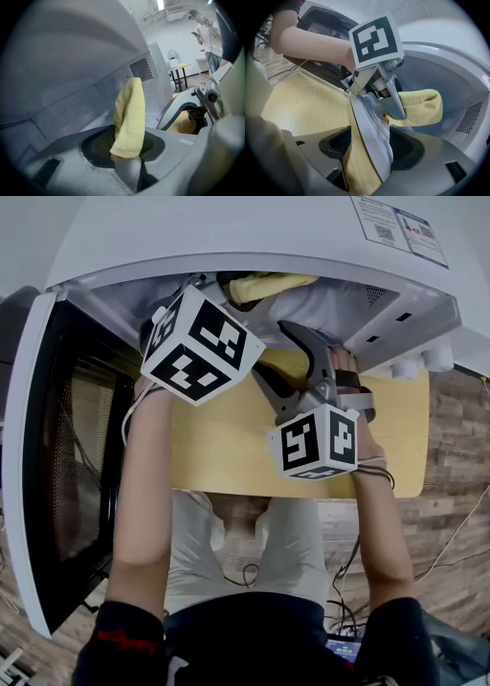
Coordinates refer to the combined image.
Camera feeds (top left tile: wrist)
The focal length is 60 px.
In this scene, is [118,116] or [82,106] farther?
[82,106]

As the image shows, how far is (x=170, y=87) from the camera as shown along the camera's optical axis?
153 millimetres

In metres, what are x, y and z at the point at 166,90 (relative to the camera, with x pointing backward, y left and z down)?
(-0.158, -0.137, -0.022)

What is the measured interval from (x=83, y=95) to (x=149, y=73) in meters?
0.266

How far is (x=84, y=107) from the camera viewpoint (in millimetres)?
229

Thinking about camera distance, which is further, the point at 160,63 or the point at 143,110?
the point at 160,63

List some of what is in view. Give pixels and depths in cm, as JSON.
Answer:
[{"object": "yellow cloth", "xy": [130, 119], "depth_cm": 7.6}]

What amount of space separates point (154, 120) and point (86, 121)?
0.270 m

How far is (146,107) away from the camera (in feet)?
0.609

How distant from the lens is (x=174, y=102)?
0.087 m

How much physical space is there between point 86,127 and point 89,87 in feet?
0.603

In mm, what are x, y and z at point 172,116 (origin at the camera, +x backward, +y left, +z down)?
(-82, -88, 34)

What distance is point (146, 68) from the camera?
136 millimetres

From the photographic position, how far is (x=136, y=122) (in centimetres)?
7.2

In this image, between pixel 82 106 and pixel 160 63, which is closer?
pixel 160 63

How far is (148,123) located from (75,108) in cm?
27.5

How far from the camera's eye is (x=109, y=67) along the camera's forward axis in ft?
0.557

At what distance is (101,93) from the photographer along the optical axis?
27.1 cm
